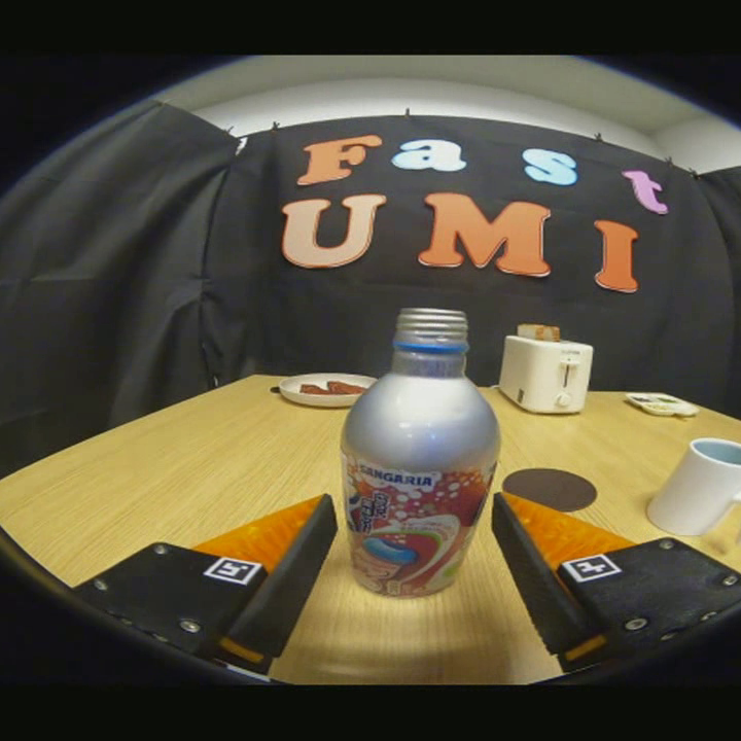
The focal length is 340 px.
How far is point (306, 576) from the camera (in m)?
0.10
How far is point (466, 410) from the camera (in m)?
0.12
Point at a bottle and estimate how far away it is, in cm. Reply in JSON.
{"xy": [420, 463], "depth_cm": 11.5}
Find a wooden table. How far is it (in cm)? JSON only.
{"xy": [200, 463], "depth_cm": 28.7}
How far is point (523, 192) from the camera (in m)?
0.65
